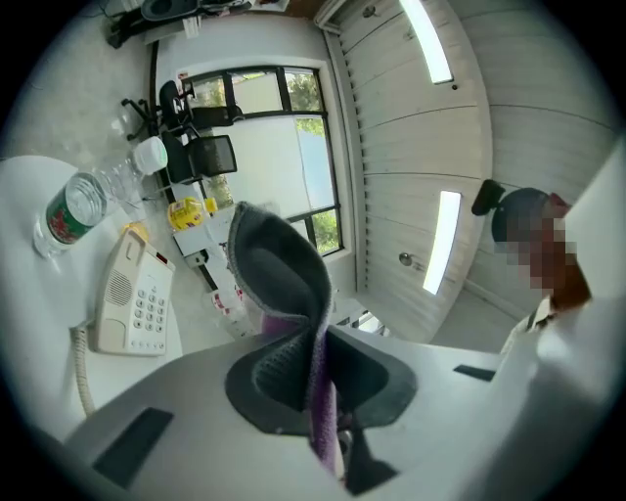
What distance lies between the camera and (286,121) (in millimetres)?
1903

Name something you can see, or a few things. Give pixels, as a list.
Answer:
- cloth [279,284]

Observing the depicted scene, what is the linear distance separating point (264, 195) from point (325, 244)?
1.565 meters

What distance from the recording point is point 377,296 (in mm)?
3349

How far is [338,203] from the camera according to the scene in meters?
2.847

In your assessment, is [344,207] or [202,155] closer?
[202,155]

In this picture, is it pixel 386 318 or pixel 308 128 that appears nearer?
pixel 308 128

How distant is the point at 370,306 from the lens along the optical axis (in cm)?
329.0

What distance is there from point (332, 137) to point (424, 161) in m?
1.640

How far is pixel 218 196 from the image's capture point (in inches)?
75.85

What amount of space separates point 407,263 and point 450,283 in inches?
28.37

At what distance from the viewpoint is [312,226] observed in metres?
2.803

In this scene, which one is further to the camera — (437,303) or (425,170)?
(437,303)

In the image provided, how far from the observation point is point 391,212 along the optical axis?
2177 mm

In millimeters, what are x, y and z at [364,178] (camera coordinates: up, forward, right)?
(1329, 2401, 869)

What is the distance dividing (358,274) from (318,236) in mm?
1348

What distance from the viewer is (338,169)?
8.067 ft

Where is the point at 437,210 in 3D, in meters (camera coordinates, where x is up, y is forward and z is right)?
(0.522, 1.492, 1.524)
